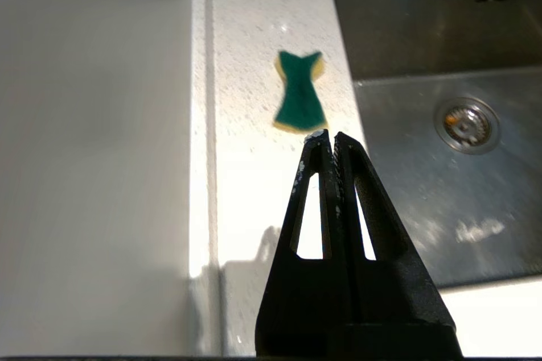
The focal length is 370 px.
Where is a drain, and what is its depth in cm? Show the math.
Pixel: (465, 120)
Edge pixels: (435, 125), (498, 125)
Span in the image = 498 - 435 = 63 px
Real span ≈ 11.3 cm
Distance from the camera = focal length × real span / span in the image = 370 × 11.3 / 63 = 66.4 cm
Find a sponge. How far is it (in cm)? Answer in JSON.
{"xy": [301, 117], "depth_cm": 38.1}
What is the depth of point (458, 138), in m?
0.634
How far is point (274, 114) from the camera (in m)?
0.388
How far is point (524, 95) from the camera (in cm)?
67.4
